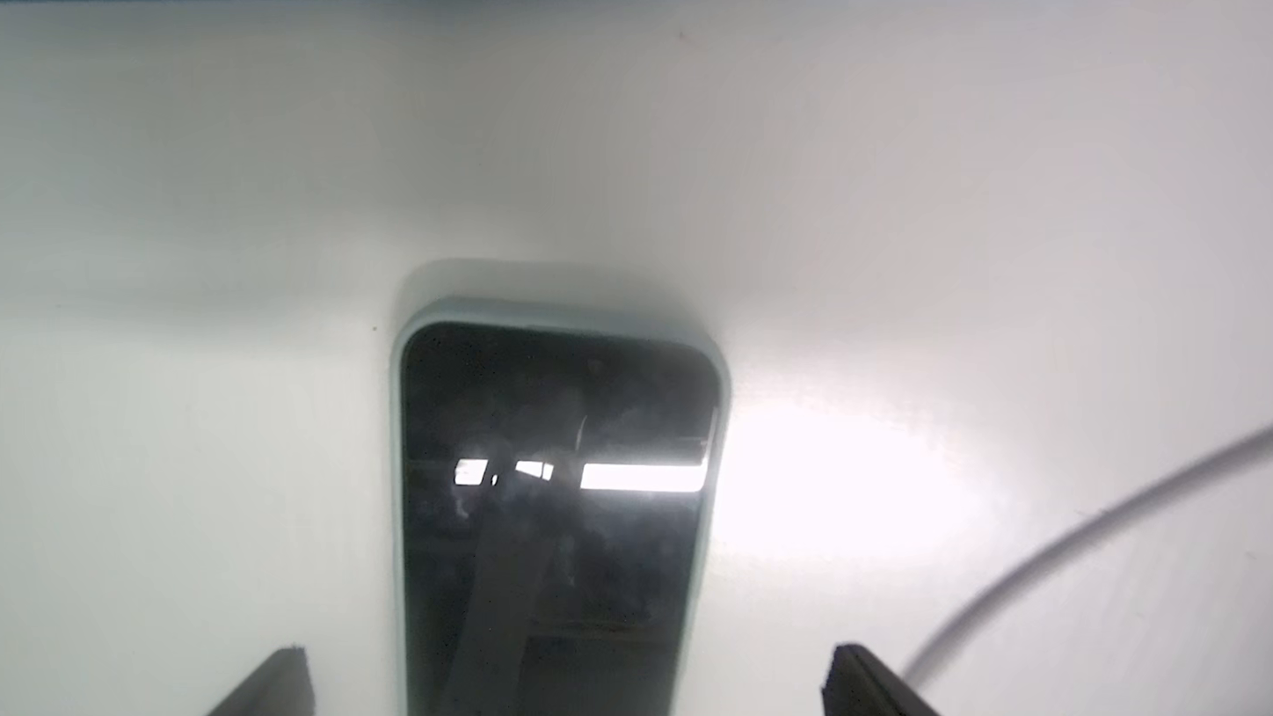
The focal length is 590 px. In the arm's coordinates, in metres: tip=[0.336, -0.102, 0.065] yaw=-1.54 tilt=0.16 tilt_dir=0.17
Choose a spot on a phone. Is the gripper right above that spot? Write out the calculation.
Phone: pixel (558, 412)
Going straight down, the gripper lands at: (569, 502)
Gap right in the picture ≈ -0.002 m
Gap up in the picture ≈ 0.022 m
Picture right, in the arm's axes = (cos(yaw), sin(yaw)) = (cos(-1.54), sin(-1.54)) = (0.031, -1.000)
Picture up, in the arm's axes = (-sin(yaw), cos(yaw)) = (1.000, 0.031)
Move = gap right × picture right + gap up × picture up = -0.002 × (0.031, -1.000) + 0.022 × (1.000, 0.031) = (0.022, 0.003) m
Target = tip + move = (0.336, -0.102) + (0.022, 0.003) = (0.358, -0.099) m
Length of the move = √(0.022² + 0.003²) = 0.022 m
Lined up (within 0.02 m)? 0.022 ≥ 0.02, so no
